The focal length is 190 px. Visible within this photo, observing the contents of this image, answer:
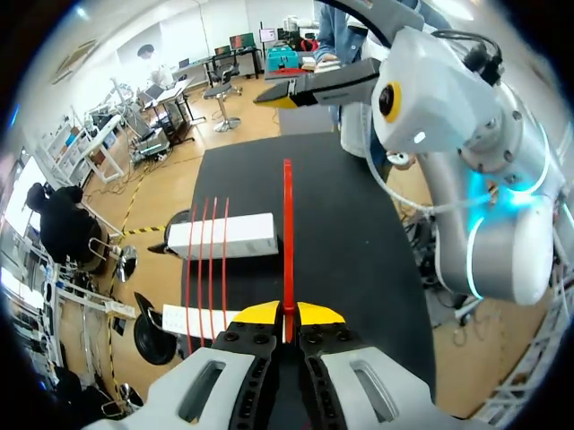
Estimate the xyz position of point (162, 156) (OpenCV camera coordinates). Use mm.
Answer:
(-1708, -868, 1997)

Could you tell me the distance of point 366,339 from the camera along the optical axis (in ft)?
1.244

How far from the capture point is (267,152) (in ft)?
2.361

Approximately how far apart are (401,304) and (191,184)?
1.957m

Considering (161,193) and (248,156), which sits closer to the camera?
(248,156)

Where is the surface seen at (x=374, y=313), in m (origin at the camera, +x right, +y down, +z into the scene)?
(0.212, 0.235, 0.412)

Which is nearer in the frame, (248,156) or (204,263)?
(204,263)

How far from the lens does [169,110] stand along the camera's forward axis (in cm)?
205.9

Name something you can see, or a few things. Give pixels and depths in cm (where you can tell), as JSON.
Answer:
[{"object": "black mat", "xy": [340, 233], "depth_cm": 53.1}, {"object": "red tape", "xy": [289, 233]}]

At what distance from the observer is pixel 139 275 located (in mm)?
1244

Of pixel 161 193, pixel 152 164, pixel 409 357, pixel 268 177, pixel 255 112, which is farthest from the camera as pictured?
pixel 255 112

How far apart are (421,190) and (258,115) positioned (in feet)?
7.534

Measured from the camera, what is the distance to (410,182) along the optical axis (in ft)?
5.501

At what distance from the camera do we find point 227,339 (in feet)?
0.199

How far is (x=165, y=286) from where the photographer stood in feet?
3.970

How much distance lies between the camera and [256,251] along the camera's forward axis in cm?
47.4

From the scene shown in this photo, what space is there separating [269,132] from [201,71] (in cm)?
322.5

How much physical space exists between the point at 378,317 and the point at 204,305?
0.453 meters
